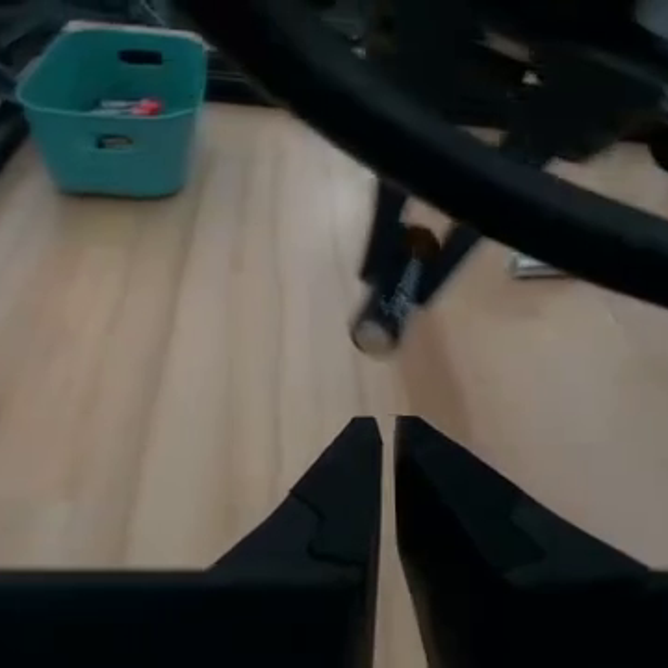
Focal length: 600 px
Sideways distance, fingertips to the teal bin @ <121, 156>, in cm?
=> 13.5 centimeters left
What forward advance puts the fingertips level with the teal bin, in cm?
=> 28.3 centimeters
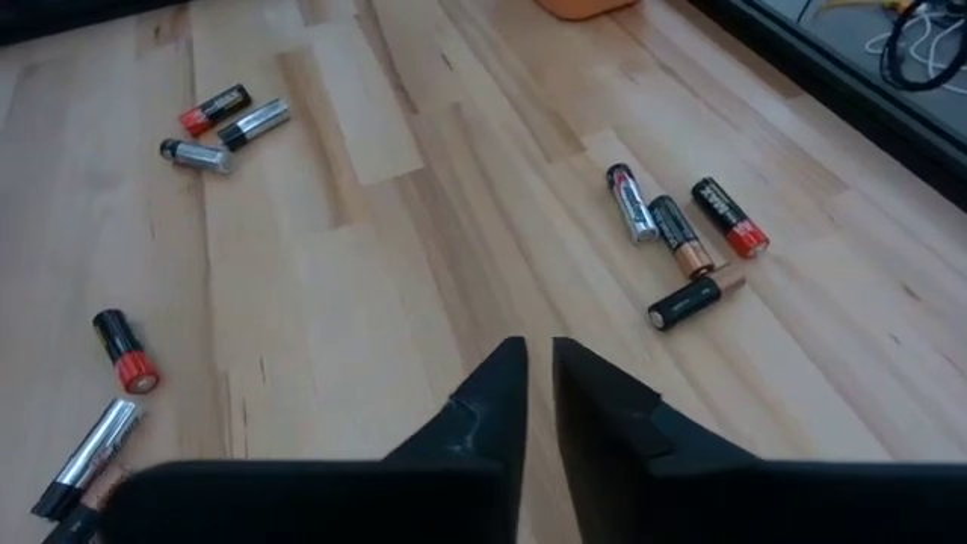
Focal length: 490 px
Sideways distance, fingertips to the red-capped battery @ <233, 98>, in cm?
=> 18.8 centimeters left
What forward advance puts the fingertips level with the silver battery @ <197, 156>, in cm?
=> 21.8 centimeters
